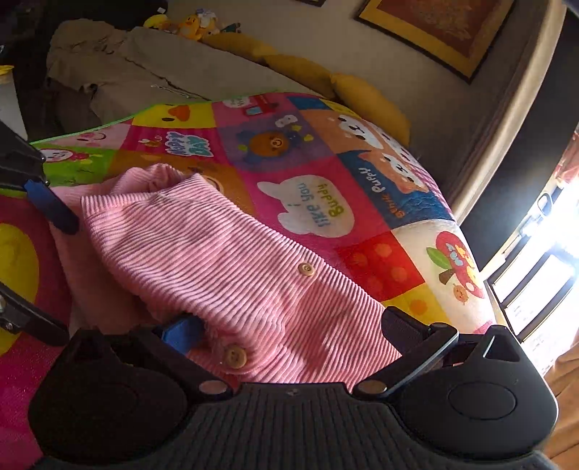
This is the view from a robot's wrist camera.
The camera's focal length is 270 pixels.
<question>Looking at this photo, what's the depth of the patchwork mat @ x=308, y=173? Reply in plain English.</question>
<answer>Its depth is about 46.9 cm.</answer>
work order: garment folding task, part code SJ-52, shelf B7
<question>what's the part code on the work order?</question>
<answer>it's SJ-52</answer>
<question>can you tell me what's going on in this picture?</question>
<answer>a black gripper is close to a pink striped garment with buttons, lying on a colorful patchwork surface with cartoon pictures, with a couch-like seat, yellow cushions and a bright window behind it.</answer>
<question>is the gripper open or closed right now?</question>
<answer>the gripper looks open, with its black jaws spread apart.</answer>
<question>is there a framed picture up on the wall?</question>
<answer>yes, there is</answer>
